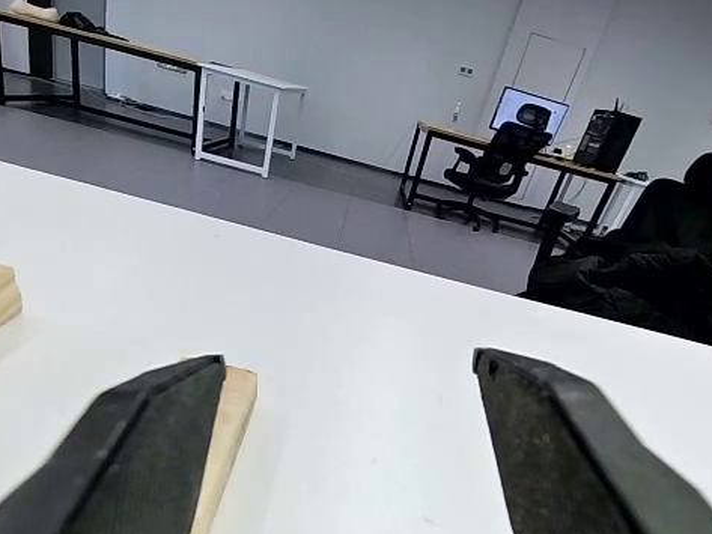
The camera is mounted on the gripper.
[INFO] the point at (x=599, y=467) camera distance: 5.7 centimetres.
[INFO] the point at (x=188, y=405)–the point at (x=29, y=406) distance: 17.8 centimetres.
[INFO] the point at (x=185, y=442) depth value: 8.0 centimetres.
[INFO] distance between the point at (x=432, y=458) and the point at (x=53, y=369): 20.2 centimetres.
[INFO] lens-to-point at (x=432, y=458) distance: 23.2 centimetres.
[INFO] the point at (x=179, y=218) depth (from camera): 45.2 centimetres.
